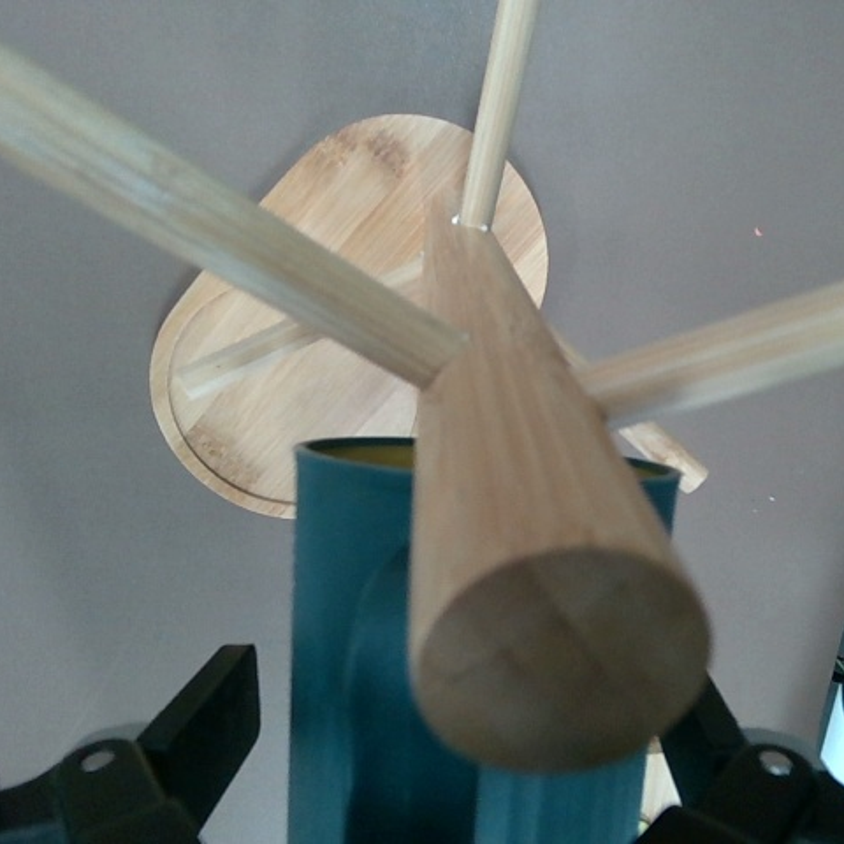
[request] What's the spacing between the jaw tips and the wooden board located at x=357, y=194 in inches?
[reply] Approximately 9 inches.
